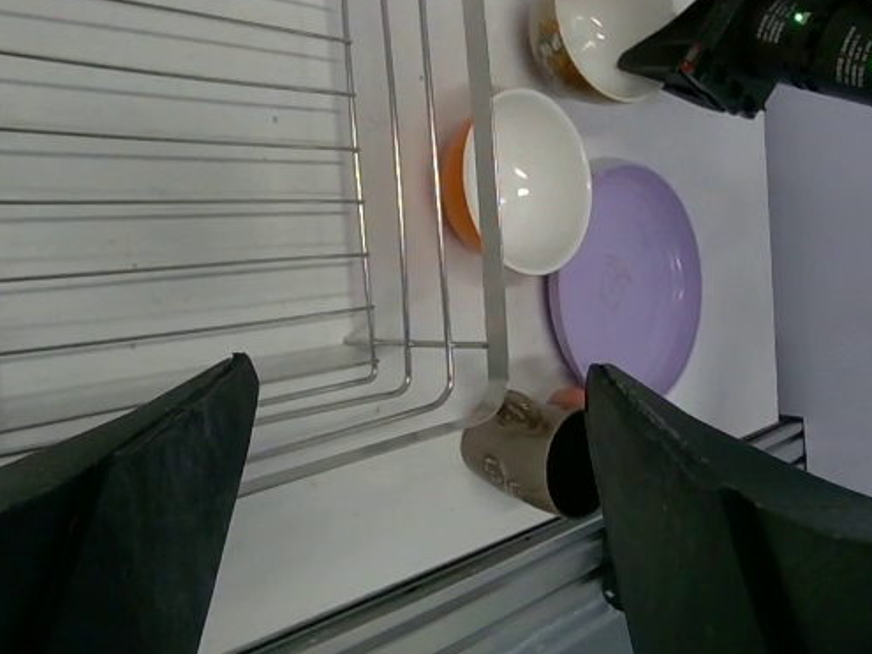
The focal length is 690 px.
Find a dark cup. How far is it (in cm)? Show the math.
Position in the image: (527, 450)
Edges: (522, 499), (549, 405)
Size in the image = √((549 − 522)² + (499 − 405)²) = 98 px
Physical size ≈ 5.8 cm
Depth = focal length × physical size / size in the image = 690 × 5.8 / 98 = 40.8 cm
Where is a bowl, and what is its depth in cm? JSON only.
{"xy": [601, 0], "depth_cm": 51.3}
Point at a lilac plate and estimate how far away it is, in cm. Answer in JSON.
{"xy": [626, 300], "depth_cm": 58.7}
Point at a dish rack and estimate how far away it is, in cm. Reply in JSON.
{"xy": [184, 80], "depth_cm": 34.8}
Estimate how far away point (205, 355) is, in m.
0.354
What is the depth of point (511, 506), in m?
0.498
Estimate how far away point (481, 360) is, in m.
0.481
